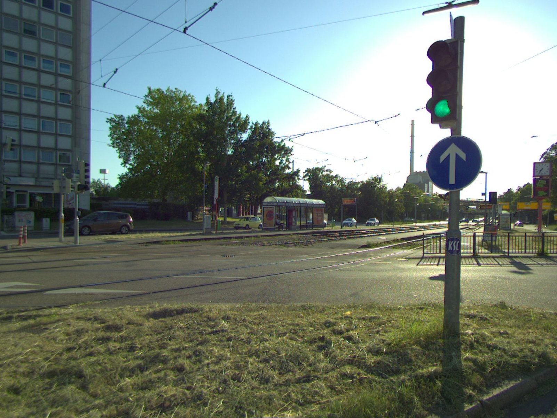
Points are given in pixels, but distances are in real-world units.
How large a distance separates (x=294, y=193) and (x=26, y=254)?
43.7 meters

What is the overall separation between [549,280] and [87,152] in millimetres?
40083

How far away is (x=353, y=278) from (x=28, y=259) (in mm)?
9830

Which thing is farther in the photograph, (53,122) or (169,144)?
(169,144)

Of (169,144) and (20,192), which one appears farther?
(169,144)

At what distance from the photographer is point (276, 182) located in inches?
2417

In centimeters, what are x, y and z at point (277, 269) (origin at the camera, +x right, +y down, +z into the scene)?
(-3, 163, 955)

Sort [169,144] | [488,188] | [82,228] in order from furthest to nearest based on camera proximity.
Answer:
[169,144], [82,228], [488,188]

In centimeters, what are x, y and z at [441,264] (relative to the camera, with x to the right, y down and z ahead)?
(526, 171, 1111)

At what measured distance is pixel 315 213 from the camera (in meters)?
38.6

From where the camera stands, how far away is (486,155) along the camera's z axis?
3594mm

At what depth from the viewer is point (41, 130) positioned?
3384 centimetres

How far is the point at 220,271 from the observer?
9056 mm

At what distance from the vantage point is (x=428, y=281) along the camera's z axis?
8.01 meters

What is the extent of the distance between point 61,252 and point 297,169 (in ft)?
135

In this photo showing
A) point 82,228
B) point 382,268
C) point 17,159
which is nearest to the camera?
point 382,268

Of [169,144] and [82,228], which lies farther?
[169,144]

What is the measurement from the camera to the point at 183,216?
148 feet

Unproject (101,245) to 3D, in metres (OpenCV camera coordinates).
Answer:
(-7.80, 1.52, 15.01)

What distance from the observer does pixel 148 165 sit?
5403 cm

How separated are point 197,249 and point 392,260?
7.54 meters

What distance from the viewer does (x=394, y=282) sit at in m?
7.98

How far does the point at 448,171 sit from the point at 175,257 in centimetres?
946
